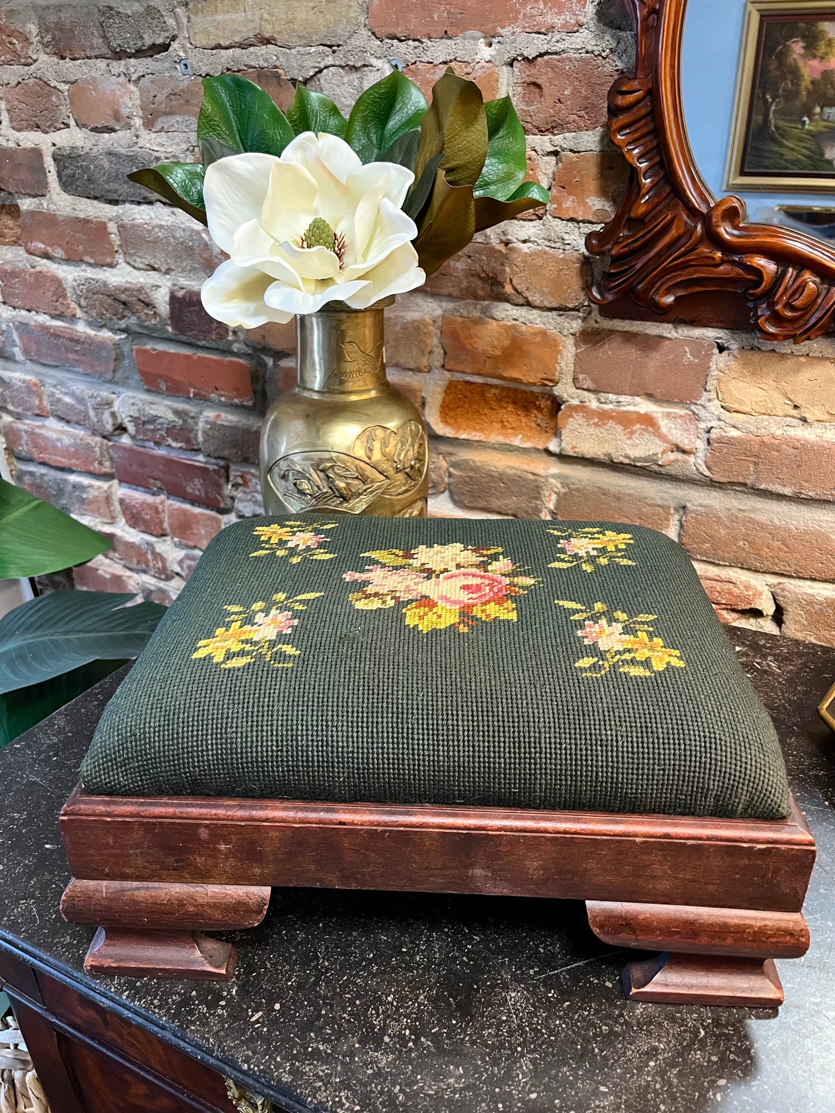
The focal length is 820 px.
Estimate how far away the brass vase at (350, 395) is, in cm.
75.7
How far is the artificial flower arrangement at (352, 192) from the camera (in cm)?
68.7
